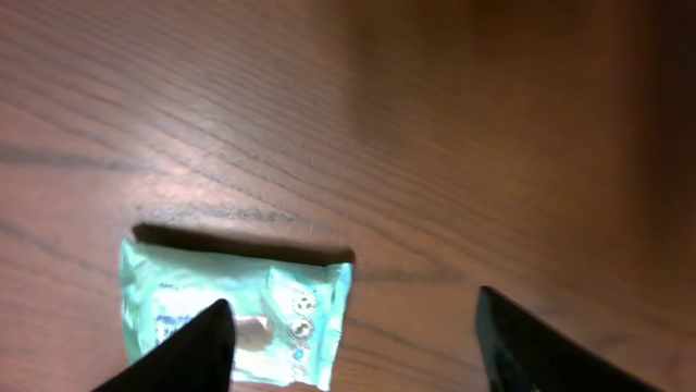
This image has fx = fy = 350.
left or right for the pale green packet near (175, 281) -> Left for the pale green packet near (175, 281).
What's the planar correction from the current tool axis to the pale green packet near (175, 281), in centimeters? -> It's 8.8 centimeters left and 4.5 centimeters down in the gripper's frame.
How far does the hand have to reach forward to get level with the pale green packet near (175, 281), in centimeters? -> That'd be 7.4 centimeters.
